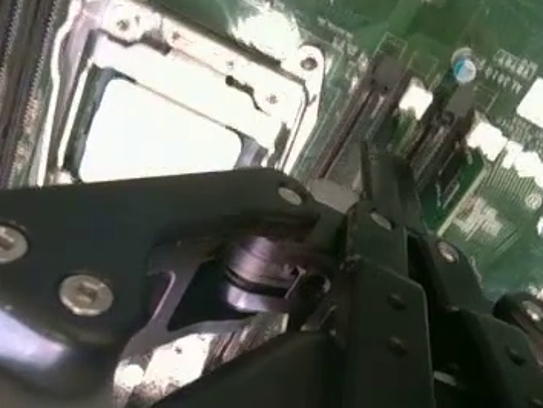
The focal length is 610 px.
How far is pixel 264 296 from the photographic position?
11.5 cm

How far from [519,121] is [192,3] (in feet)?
0.33

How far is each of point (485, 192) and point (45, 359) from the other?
15.0 centimetres

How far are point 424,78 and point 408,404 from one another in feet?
0.39

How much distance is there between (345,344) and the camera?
0.08 m

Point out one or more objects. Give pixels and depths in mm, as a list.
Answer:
- CPU socket (175, 123): 185 mm

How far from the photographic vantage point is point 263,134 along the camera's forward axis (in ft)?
0.60

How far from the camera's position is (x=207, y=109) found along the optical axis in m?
0.18

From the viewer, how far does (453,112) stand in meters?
0.16

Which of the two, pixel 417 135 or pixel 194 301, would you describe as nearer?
pixel 194 301

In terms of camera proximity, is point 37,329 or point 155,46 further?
point 155,46

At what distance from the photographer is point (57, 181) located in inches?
8.05

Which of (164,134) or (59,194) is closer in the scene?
(59,194)

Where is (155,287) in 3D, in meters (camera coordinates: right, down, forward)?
(-0.019, 0.014, 0.101)

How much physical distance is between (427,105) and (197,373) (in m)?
0.15

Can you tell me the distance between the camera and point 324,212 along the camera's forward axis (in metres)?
0.13

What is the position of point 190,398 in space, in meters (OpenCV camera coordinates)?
(-0.009, 0.023, 0.073)

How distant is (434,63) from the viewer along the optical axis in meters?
0.17
